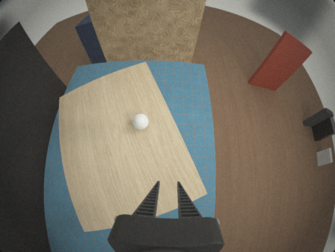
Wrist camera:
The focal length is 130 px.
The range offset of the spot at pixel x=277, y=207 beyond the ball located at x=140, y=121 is 0.634 metres.
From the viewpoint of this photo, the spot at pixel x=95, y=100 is 0.360 metres away.
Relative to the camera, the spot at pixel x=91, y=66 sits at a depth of 0.418 metres.
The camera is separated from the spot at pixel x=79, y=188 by 0.265 metres.
